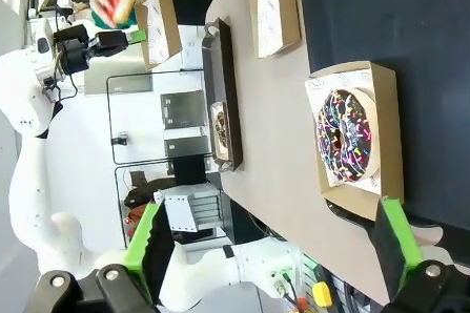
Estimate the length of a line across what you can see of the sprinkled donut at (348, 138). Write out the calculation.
True size ≈ 8.9 cm
Edge pixels: (345, 89), (349, 181)
Apparent size = √((349 − 345)² + (181 − 89)²) = 92 px
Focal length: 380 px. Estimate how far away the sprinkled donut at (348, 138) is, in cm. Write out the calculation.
Distance from the camera = focal length × true size / apparent size = 380 × 8.9 / 92 = 36.8 cm
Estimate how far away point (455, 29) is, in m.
0.256
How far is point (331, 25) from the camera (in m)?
0.435
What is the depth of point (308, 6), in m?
0.447
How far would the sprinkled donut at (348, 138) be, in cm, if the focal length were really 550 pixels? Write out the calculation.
Distance from the camera = focal length × true size / apparent size = 550 × 8.9 / 92 = 53.2 cm
